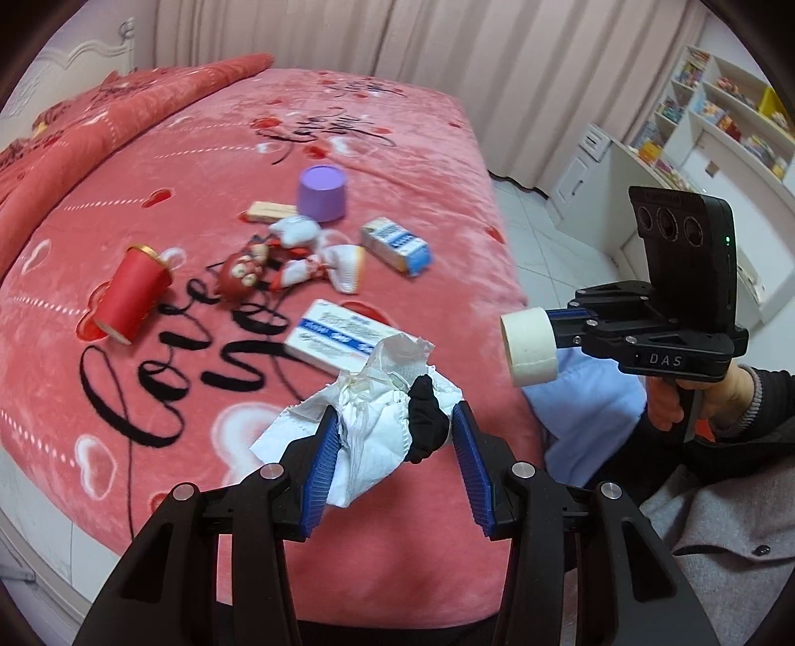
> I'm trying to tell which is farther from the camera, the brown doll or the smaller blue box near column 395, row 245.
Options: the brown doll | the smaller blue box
the smaller blue box
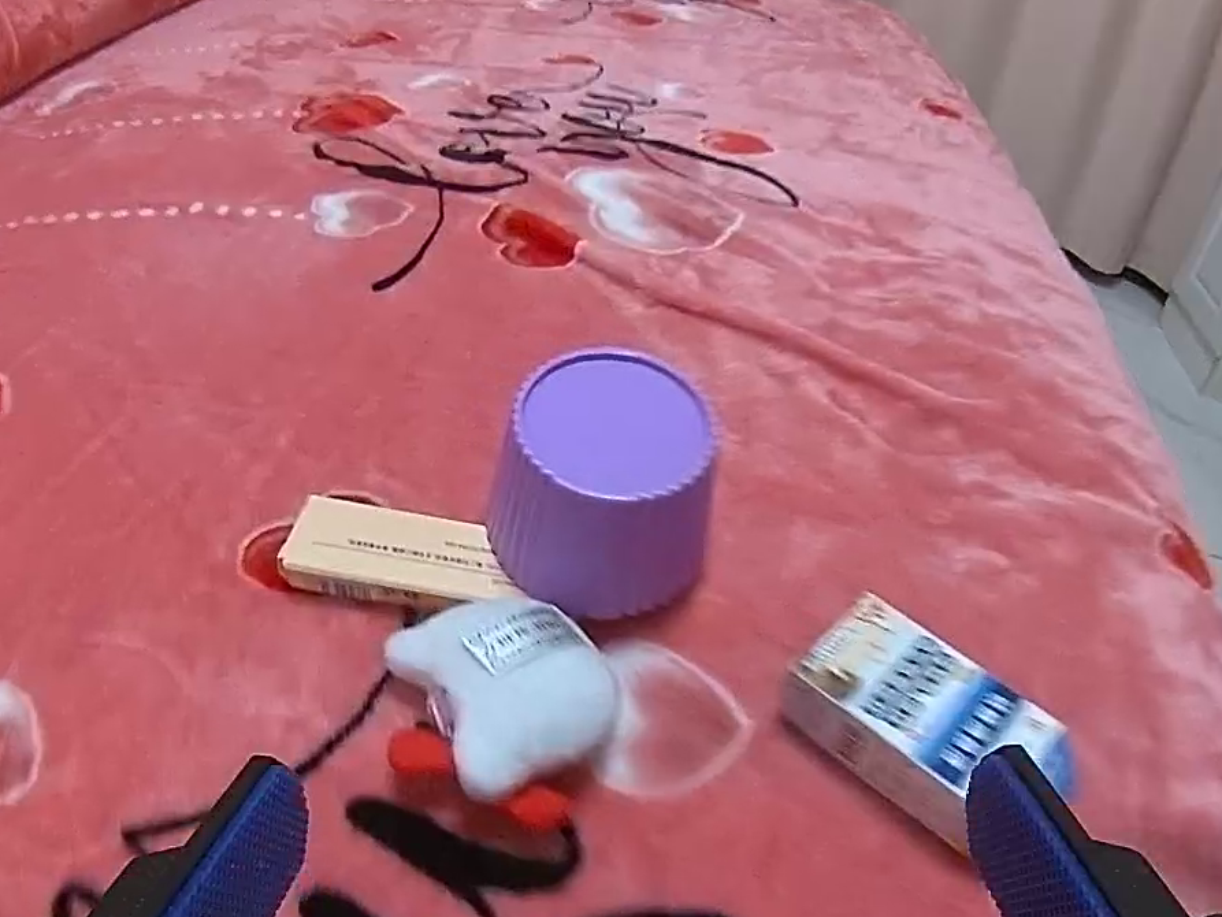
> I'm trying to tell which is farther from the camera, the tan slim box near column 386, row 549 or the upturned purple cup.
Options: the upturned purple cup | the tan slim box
the tan slim box
